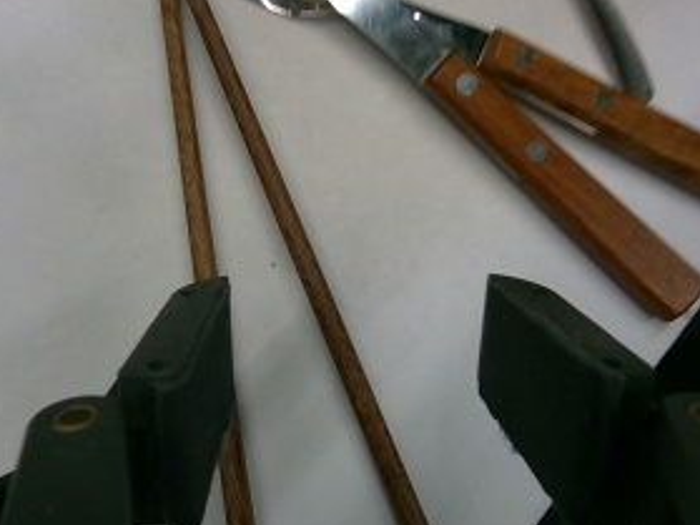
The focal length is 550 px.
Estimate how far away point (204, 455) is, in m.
0.078
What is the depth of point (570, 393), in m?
0.076
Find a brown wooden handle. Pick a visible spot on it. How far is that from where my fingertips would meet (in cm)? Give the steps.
Where the fingertips would meet: at (360, 315), depth: about 11.4 cm
Brown wooden handle: at (620, 244), depth: about 15.1 cm
Forward = object depth - fingertip depth = 15.1 - 11.4 = 3.7 cm
Right of the fingertips: about 7.6 cm
Down from the fingertips: about -1.7 cm
Straight-line distance = sqrt(forward^2 + right^2 + down^2) = sqrt(3.7^2 + 7.6^2 + (-1.7)^2) = 8.6 cm
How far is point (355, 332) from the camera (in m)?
0.150
